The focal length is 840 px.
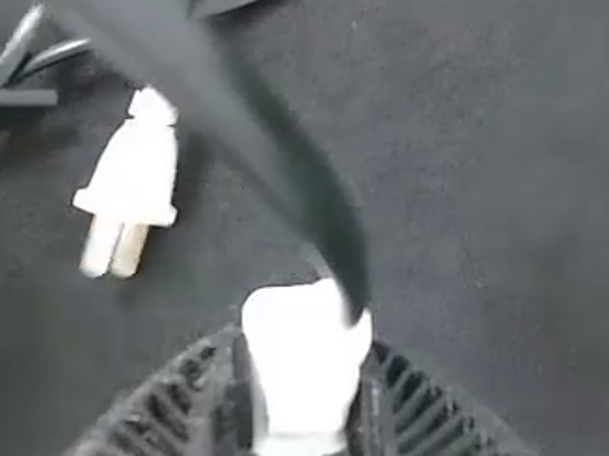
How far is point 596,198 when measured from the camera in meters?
0.22

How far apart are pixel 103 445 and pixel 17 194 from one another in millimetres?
133

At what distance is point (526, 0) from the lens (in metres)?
0.23

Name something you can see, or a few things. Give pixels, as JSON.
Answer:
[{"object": "thick black cord", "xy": [161, 56]}]

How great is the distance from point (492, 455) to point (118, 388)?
0.13m

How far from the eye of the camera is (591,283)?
0.705 ft

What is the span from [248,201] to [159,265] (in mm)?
28

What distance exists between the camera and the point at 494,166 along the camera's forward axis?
221 mm

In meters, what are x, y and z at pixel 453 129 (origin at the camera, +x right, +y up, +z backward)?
(0.040, 0.026, -0.223)

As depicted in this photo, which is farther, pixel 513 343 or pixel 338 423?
pixel 513 343

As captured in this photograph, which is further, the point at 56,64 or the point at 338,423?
the point at 56,64

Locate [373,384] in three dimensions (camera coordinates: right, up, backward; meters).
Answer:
(0.010, -0.022, -0.118)

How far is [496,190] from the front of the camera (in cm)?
22.0

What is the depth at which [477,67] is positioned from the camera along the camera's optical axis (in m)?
0.23

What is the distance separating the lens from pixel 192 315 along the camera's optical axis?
21.4 centimetres

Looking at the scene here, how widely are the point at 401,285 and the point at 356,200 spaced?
25mm

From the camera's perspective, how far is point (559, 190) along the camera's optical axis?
0.22 meters
